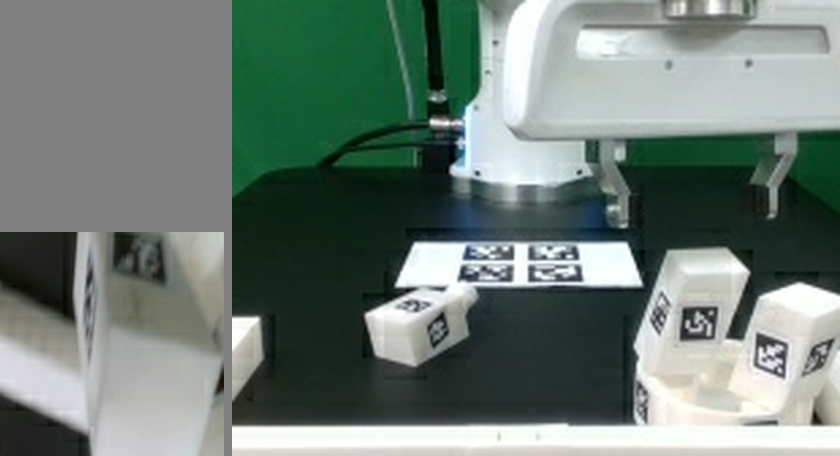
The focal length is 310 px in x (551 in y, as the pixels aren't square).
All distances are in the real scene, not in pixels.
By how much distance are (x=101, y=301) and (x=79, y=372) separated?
0.090 m

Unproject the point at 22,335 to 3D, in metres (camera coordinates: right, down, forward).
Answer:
(-0.054, -0.003, 0.190)

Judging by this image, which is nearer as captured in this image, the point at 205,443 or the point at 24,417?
the point at 205,443

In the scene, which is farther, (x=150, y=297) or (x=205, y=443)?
(x=205, y=443)

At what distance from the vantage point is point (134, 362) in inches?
3.79

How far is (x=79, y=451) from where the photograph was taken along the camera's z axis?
0.248 meters

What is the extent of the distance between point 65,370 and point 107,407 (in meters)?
0.090

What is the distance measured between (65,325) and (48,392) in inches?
1.16

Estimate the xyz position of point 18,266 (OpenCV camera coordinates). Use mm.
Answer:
(-61, -29, 203)

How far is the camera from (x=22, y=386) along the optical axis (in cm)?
19.1

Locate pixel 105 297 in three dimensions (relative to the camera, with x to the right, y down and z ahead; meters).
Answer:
(-0.002, -0.008, 0.099)

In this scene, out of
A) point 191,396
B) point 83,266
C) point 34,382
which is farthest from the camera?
point 34,382

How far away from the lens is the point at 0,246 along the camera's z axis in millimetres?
199

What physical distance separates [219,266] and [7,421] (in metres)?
0.165

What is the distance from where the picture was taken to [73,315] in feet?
0.698

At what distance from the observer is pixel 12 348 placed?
18.4cm

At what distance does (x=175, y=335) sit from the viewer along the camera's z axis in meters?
0.096

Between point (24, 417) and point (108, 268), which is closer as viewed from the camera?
point (108, 268)

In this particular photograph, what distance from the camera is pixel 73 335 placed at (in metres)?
0.206

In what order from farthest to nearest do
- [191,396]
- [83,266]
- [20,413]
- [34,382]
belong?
[20,413] → [34,382] → [83,266] → [191,396]

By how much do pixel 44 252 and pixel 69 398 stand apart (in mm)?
55

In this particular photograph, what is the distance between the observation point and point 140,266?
0.112m
